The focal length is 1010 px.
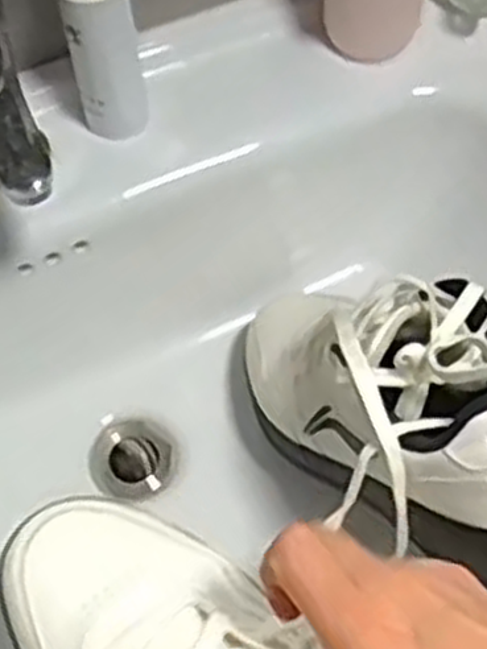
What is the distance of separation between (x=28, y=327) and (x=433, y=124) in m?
0.308

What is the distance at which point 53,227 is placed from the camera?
2.149 ft

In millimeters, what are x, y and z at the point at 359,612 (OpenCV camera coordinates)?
(41, 101, 353)

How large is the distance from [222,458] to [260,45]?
295 mm

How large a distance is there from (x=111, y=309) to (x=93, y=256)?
4.0 cm

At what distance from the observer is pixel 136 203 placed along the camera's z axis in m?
0.678

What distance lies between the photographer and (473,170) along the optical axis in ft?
2.247

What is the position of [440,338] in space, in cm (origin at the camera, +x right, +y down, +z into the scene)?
(10.2, 0.7, 51.8)

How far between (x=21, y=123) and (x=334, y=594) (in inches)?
12.74

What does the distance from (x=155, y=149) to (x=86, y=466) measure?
0.220 m

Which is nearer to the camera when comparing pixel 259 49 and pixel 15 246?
pixel 15 246

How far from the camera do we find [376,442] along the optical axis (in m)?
0.503

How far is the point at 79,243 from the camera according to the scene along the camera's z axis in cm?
66.2

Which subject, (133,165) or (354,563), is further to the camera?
(133,165)

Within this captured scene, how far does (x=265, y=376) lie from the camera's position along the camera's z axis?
644 mm

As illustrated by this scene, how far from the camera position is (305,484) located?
2.153 feet

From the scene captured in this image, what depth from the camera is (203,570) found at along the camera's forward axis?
45.9 centimetres

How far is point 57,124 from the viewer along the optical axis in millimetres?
677

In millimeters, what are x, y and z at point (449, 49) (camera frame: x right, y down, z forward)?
(147, -197, 716)

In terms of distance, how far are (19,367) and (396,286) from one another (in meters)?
0.259

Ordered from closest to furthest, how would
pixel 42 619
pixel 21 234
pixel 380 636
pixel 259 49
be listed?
pixel 380 636 < pixel 42 619 < pixel 21 234 < pixel 259 49

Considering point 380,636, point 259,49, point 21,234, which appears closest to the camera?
point 380,636

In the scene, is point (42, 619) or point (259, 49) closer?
point (42, 619)
